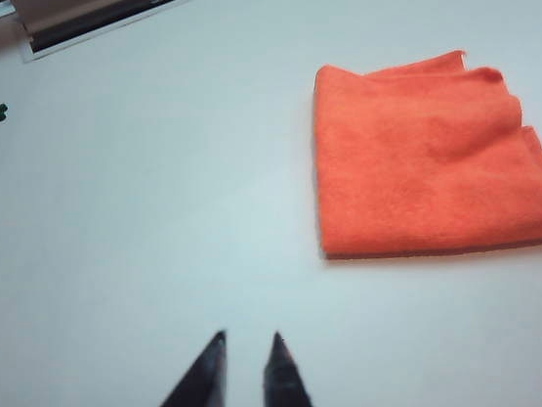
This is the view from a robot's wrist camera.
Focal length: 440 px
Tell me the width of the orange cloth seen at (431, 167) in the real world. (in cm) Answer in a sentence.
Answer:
Measured across, the orange cloth seen at (431, 167) comes to 16 cm.
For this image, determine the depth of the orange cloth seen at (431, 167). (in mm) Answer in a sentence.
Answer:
The estimated depth of the orange cloth seen at (431, 167) from the camera is 304 mm.
